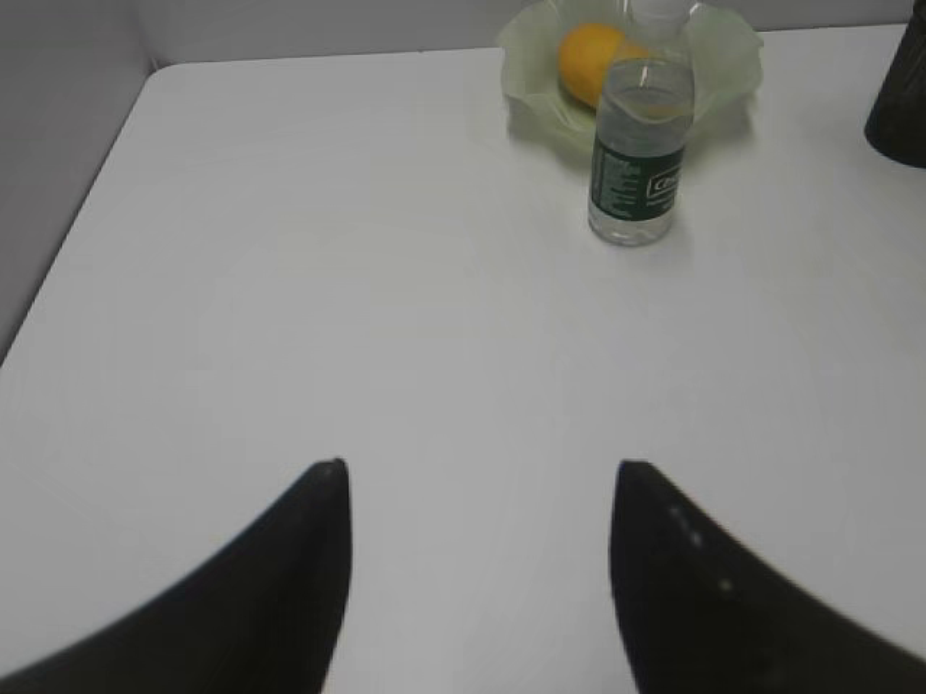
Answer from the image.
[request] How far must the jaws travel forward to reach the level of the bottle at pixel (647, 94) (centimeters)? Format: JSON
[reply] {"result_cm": 34.2}
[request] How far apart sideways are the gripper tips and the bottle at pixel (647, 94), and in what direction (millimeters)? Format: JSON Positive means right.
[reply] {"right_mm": 104}
